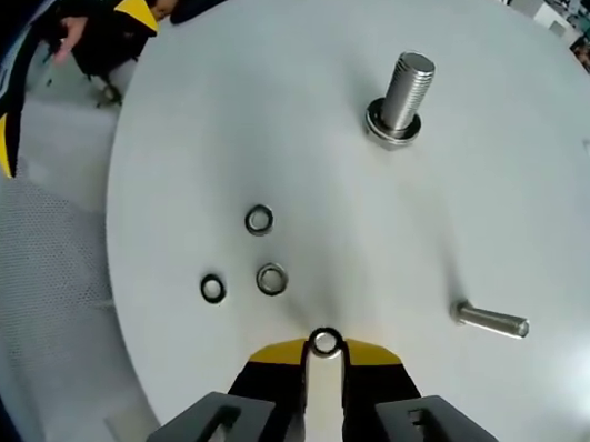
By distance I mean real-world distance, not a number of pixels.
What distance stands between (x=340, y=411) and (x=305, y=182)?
0.147 m

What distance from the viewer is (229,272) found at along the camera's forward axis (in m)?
0.138

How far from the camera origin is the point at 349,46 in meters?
0.171

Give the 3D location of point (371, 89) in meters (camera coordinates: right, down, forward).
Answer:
(0.056, -0.103, 0.155)

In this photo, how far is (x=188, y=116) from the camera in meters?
0.174

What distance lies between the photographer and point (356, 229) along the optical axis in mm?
134

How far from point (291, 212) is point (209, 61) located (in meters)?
0.188

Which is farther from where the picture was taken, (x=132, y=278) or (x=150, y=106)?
(x=150, y=106)

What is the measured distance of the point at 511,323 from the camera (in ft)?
0.204

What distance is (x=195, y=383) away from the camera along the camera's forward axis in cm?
12.5

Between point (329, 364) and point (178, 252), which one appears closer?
point (329, 364)

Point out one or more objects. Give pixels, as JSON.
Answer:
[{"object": "table", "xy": [530, 190]}]

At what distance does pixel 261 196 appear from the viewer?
14.6cm

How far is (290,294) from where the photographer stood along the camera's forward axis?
0.130 meters

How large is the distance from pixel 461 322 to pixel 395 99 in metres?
0.138

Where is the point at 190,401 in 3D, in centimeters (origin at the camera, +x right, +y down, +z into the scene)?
(-8.1, 12.8, 12.2)

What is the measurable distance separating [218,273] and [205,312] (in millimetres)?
27

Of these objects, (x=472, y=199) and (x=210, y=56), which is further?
(x=210, y=56)
